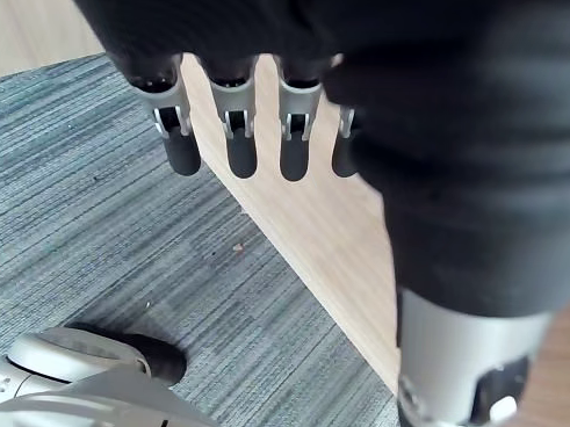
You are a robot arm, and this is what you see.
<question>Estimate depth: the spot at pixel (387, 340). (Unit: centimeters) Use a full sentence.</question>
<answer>The spot at pixel (387, 340) is at a depth of 62.6 centimetres.</answer>
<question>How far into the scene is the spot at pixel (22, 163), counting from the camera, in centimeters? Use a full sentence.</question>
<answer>By my estimate, the spot at pixel (22, 163) is 54.8 centimetres from the camera.</answer>
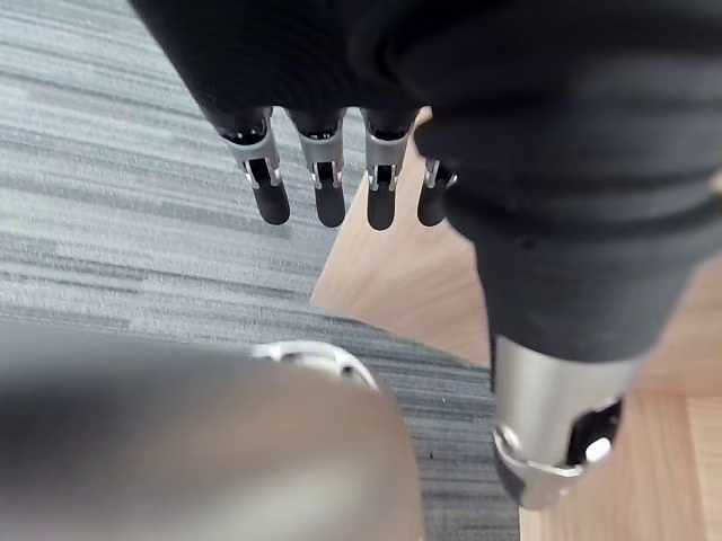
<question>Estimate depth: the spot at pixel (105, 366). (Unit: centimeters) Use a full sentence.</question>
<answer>The spot at pixel (105, 366) is at a depth of 10.9 centimetres.</answer>
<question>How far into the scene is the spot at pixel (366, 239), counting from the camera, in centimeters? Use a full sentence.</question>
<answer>By my estimate, the spot at pixel (366, 239) is 31.0 centimetres from the camera.</answer>
